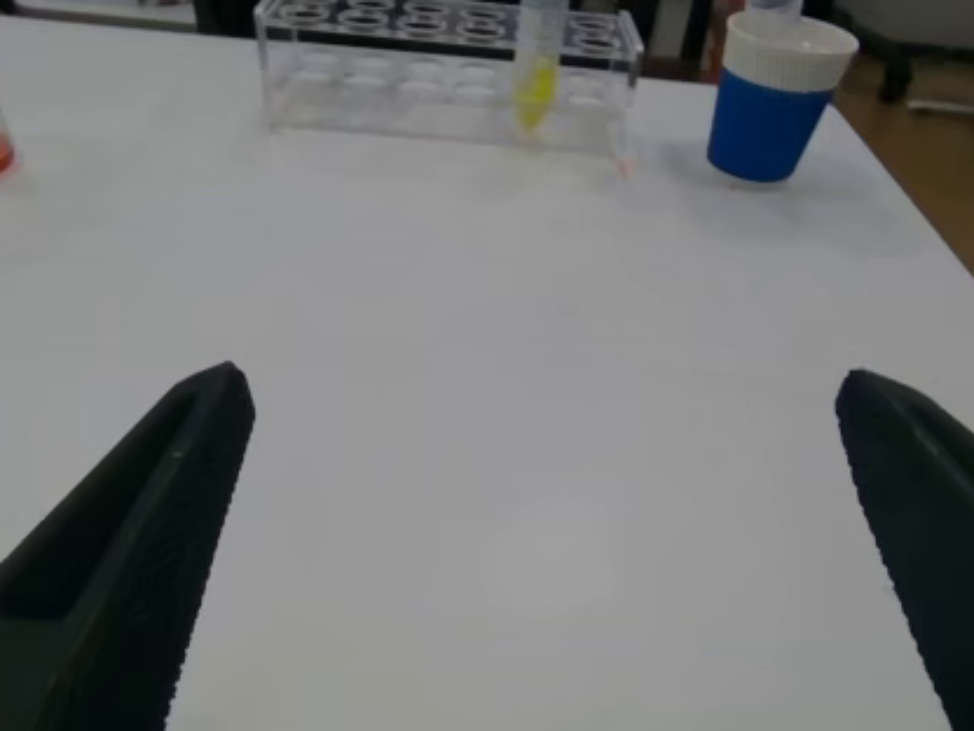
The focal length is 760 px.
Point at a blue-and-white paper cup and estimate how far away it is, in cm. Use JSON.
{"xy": [787, 57], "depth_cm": 43.1}
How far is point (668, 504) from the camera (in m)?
0.29
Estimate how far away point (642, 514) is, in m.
0.29
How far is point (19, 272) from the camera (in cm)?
36.6
